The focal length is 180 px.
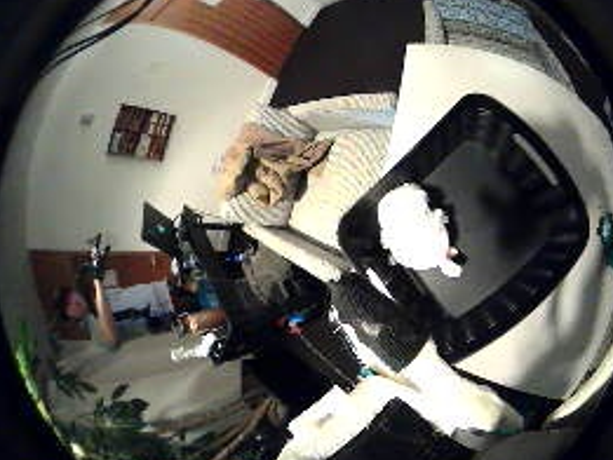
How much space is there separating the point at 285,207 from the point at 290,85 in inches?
76.09

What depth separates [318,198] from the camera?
3.019 ft

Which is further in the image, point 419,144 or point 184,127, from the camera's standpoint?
point 184,127

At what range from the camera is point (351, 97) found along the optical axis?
65.6 cm

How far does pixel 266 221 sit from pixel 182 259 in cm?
52.7

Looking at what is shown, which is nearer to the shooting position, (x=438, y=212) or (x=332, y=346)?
(x=438, y=212)

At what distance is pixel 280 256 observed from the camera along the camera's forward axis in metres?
1.18

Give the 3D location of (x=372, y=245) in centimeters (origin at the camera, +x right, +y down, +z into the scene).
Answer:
(14.1, 3.2, 36.2)

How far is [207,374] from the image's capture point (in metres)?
1.46

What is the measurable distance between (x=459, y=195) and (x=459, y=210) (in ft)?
0.09

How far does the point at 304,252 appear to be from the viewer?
2.459 feet

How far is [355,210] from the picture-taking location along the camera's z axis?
0.29 metres

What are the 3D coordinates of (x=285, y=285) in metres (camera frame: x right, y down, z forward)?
(-0.127, 0.325, 1.009)

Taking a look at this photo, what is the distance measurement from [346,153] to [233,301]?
34.41 inches

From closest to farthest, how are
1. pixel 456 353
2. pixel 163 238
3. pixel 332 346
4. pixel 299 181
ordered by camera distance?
pixel 456 353 → pixel 163 238 → pixel 299 181 → pixel 332 346

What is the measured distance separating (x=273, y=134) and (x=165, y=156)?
5.208ft

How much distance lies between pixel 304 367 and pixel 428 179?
5.318 ft

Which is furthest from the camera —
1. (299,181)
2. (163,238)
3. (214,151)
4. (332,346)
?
(214,151)

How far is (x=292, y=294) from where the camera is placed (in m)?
1.00

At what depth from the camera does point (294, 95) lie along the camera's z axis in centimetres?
180.7

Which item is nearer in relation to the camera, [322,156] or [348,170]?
[348,170]

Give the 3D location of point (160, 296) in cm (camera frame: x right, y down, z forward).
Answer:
(-90.4, 39.4, 85.1)

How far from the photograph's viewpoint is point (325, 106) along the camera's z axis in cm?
74.8
